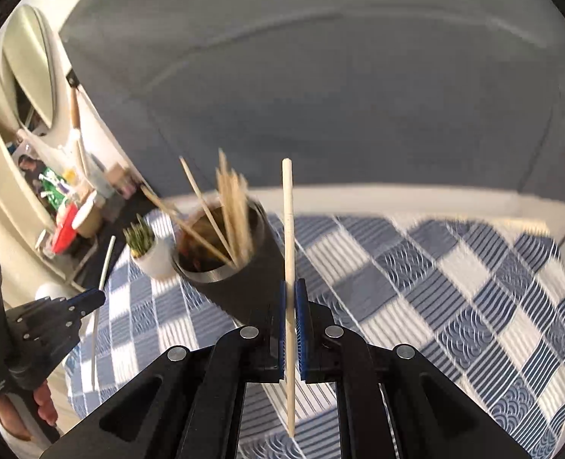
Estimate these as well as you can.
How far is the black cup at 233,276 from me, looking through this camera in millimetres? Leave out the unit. 190
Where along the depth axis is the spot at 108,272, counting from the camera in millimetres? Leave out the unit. 451
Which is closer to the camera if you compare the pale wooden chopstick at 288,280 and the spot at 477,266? pale wooden chopstick at 288,280
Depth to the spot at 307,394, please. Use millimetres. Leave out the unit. 221
